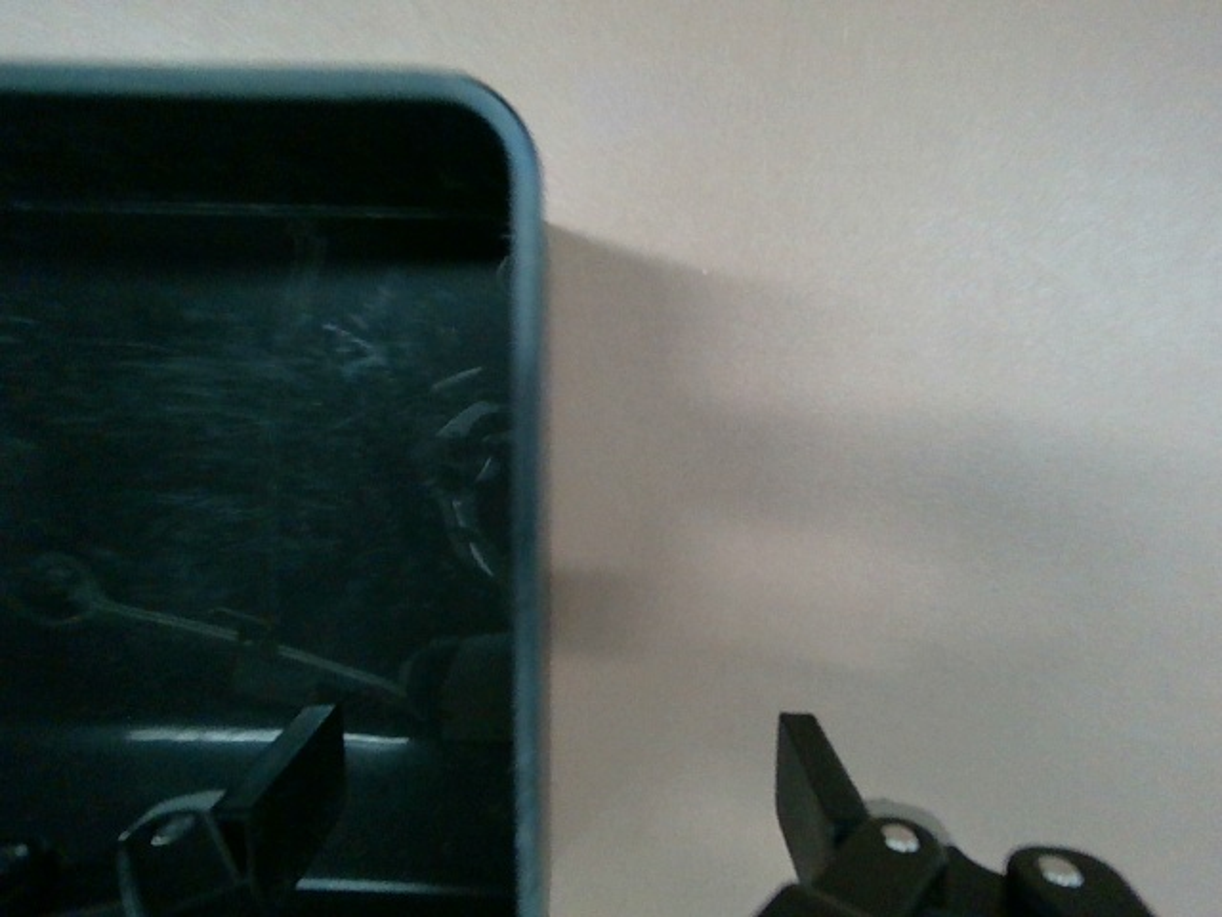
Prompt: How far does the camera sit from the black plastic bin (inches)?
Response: Approx. 8.4 in.

